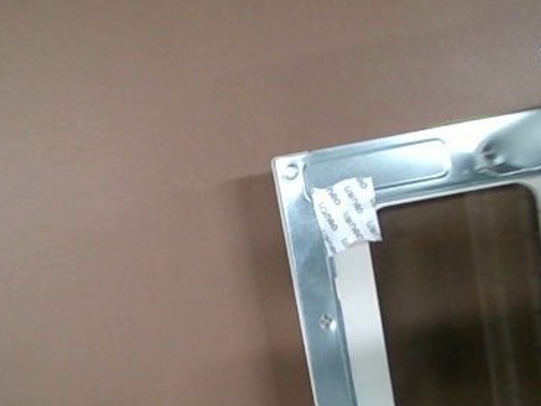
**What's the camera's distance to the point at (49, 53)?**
about 31.3 centimetres

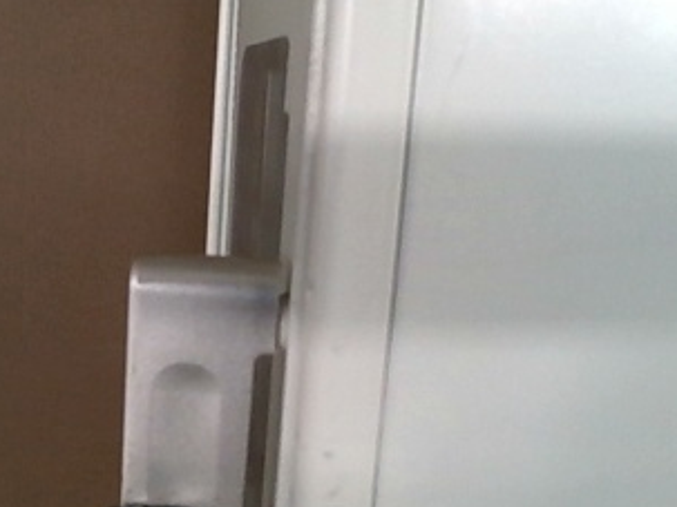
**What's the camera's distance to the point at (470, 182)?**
about 13.1 centimetres

